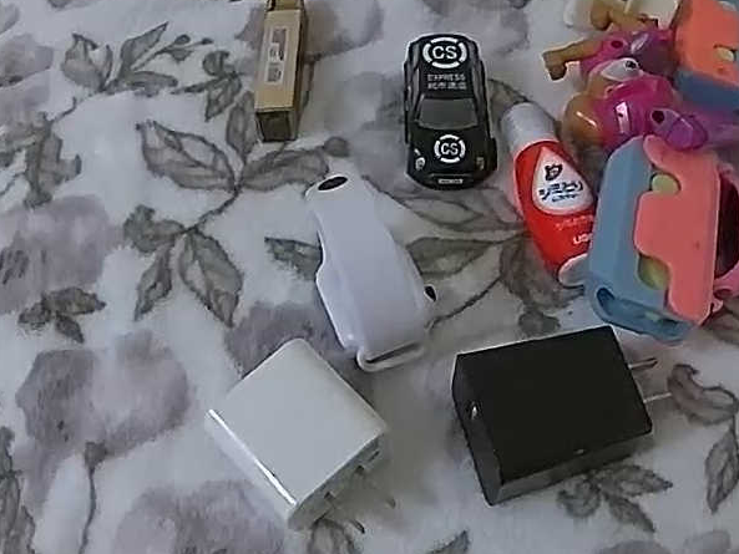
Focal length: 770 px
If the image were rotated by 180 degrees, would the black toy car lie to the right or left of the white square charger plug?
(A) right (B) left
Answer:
B
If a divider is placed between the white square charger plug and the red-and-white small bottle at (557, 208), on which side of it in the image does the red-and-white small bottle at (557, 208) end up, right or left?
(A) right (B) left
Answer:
A
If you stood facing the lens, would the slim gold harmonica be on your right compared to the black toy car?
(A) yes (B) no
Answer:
A
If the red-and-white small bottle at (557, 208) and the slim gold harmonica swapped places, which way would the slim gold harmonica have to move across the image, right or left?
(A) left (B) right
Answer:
B
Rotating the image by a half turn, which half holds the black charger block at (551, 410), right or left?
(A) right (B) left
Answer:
B
